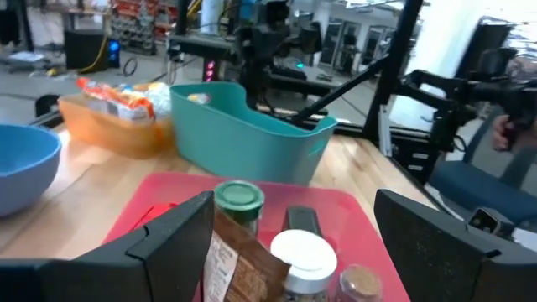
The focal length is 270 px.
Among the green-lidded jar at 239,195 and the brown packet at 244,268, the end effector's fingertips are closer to the brown packet.
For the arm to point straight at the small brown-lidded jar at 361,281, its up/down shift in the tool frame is 12.6 centimetres down.
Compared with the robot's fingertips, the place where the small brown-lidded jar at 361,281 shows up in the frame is lower.
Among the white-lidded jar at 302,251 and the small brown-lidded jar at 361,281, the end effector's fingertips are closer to the white-lidded jar.
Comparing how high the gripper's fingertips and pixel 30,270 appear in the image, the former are higher.
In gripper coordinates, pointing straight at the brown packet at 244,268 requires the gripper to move down.
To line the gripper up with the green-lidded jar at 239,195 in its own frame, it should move 3.6 centimetres left and 5.4 centimetres down.
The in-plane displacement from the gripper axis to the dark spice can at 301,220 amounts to 1.8 centimetres right and 8.9 centimetres down.
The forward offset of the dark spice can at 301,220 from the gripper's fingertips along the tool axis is 12.1 centimetres.
